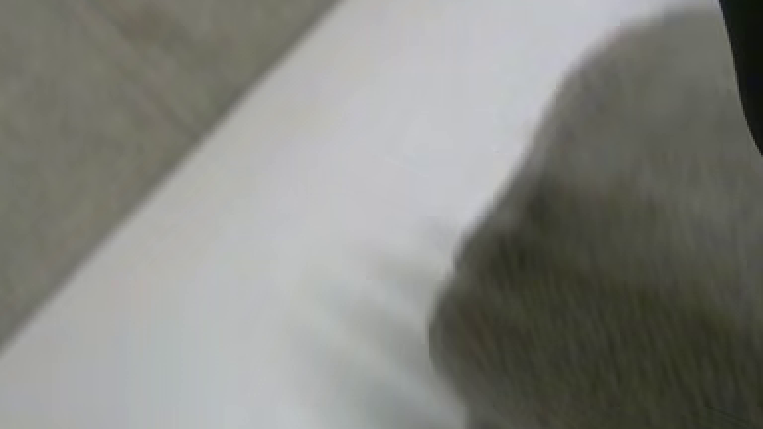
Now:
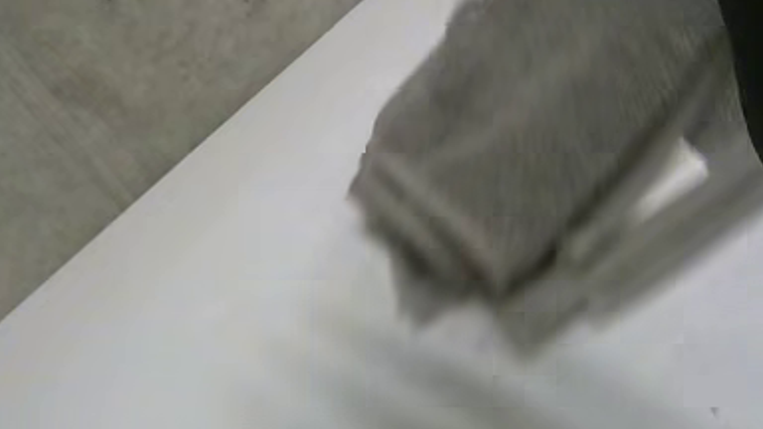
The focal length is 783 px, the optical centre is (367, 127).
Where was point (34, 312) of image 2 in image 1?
[122, 248]
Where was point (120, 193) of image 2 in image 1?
[194, 128]
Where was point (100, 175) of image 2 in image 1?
[173, 112]
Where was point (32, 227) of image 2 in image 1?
[113, 166]
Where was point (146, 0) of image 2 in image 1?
out of view
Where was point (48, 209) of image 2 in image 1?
[126, 147]
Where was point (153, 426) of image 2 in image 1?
[250, 358]
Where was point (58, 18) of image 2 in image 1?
out of view
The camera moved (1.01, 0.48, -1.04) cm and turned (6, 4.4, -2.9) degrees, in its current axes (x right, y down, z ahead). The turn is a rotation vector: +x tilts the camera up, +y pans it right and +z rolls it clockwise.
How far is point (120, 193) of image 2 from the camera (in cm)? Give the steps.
Match in image 1: (194, 128)
Lens distortion: small
Corrected for the turn = (194, 128) rotated by (-6, -4.4, 2.9) degrees = (127, 201)
Disparity in y = 201 - 193 = 8 px, too small to triangulate
Estimated depth: about 68.8 cm
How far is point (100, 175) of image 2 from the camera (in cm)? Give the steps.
Match in image 1: (173, 112)
Lens distortion: small
Corrected for the turn = (173, 112) rotated by (-6, -4.4, 2.9) degrees = (106, 183)
Disparity in y = 183 - 175 = 8 px, too small to triangulate
Estimated depth: about 67.8 cm
